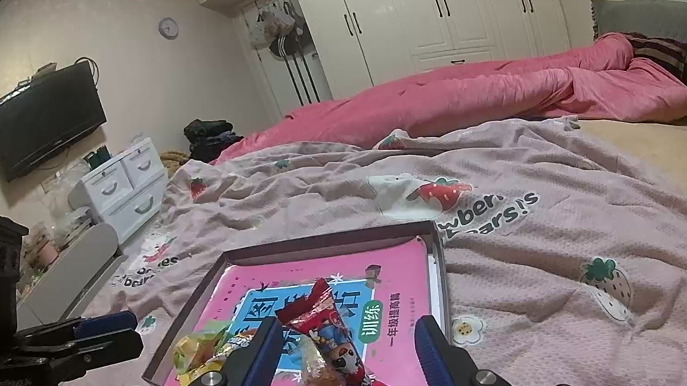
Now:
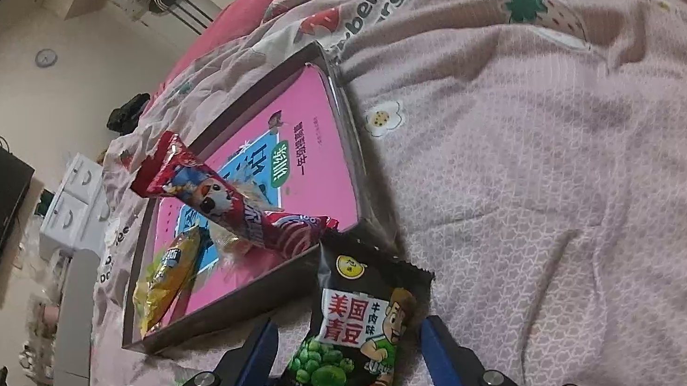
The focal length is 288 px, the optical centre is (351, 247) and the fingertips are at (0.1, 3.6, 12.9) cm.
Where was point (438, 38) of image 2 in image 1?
[529, 278]
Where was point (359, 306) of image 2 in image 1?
out of view
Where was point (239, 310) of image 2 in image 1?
out of view
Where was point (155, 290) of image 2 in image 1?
[213, 363]
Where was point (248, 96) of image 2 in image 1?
[355, 235]
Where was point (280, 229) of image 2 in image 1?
out of view
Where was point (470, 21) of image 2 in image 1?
[557, 268]
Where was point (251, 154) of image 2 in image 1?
[342, 292]
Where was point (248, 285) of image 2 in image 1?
out of view
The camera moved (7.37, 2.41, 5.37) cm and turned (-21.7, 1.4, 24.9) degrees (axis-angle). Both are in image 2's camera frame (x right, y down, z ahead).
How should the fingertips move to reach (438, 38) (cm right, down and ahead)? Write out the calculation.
Same point in image 1: (529, 278)
Lens distortion: too large to triangulate
Depth ≈ 15.8 cm
Right of the camera ≈ 6.2 cm
Down from the camera ≈ -14.9 cm
Offset = (right, down, depth) - fingertips = (6.2, -14.9, 15.8) - (0.1, 3.6, 12.9) = (6.1, -18.5, 2.9) cm
Between the fingers? no
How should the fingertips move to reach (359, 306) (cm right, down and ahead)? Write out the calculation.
Same point in image 1: out of view, so can't triangulate
Depth ≈ 10.6 cm
Right of the camera = (x - centre x) * depth / focal length = (359 - 351) * 10.6 / 288 = 0.3 cm
Down from the camera = (y - centre y) * depth / focal length = (306 - 247) * 10.6 / 288 = 2.2 cm
Offset = (right, down, depth) - fingertips = (0.3, 2.2, 10.6) - (0.1, 3.6, 12.9) = (0.2, -1.4, -2.3) cm
Between the fingers? no
